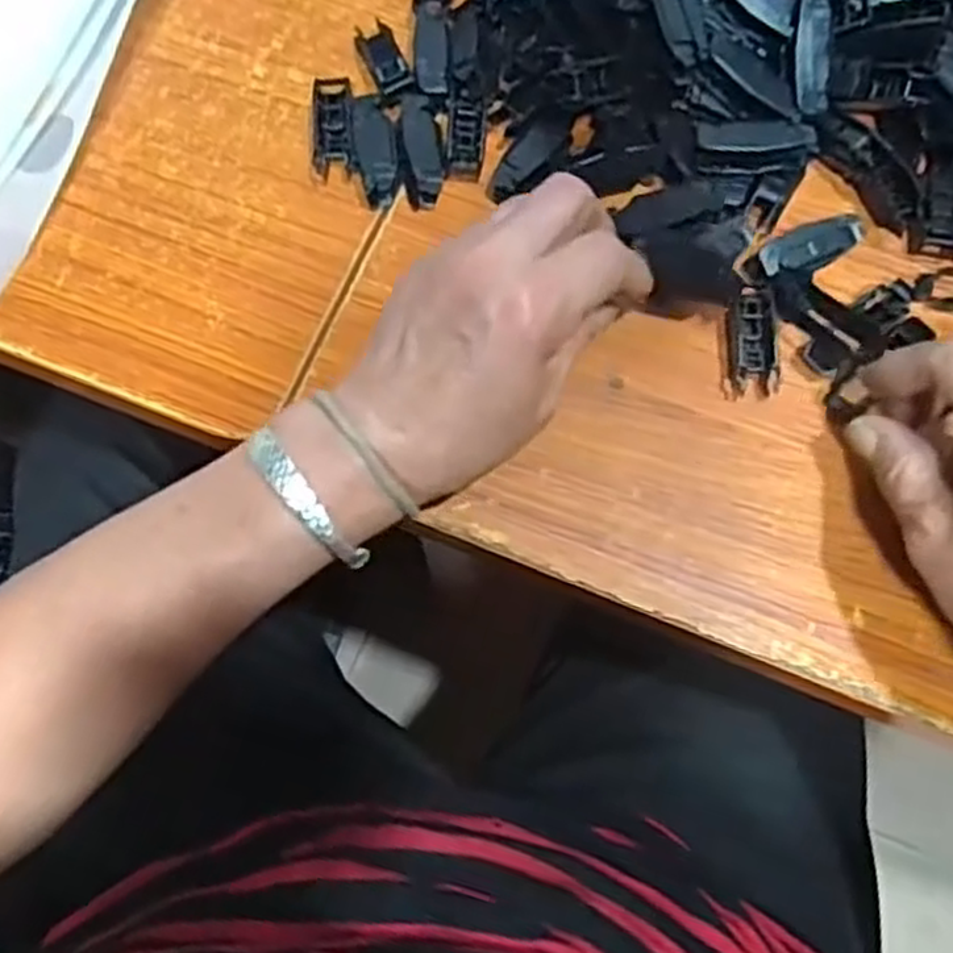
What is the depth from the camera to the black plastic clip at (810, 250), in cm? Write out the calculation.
Edge pixels: (762, 268), (861, 226)
Actual span across the line of sight ≈ 4.6 cm
Apparent span = √((861 - 762)² + (268 - 226)²) = 108 px
Focal length ≈ 920 px
Depth = focal length · actual span / apparent span = 920 · 4.6 / 108 = 39.2 cm
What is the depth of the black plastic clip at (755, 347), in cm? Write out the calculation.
Edge pixels: (756, 284), (762, 395)
Actual span across the line of sight ≈ 4.6 cm
Apparent span = √((762 - 756)² + (395 - 284)²) = 111 px
Depth = focal length · actual span / apparent span = 920 · 4.6 / 111 = 38.1 cm
